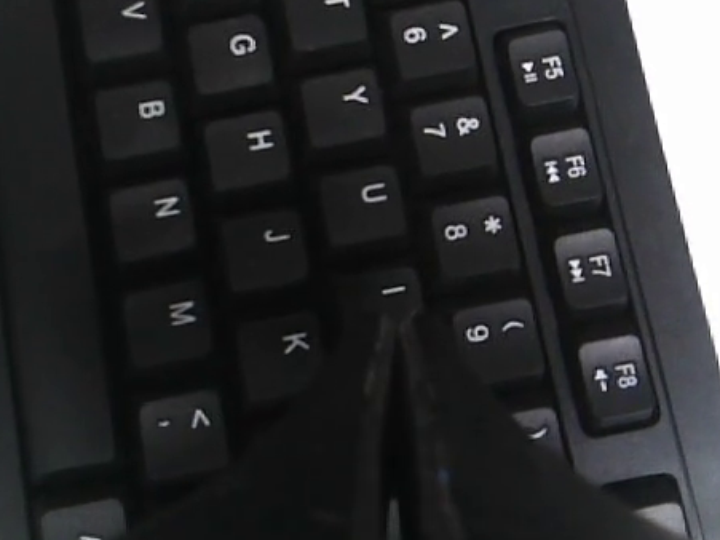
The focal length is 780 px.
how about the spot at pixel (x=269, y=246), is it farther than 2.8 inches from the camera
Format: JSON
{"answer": true}

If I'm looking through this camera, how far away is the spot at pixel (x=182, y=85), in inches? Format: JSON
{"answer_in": 5.8}

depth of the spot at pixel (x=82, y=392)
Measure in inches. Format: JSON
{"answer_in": 5.6}

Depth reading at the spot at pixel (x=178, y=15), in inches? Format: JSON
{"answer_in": 5.8}

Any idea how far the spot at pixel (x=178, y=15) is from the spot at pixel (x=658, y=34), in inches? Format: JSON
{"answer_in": 3.9}

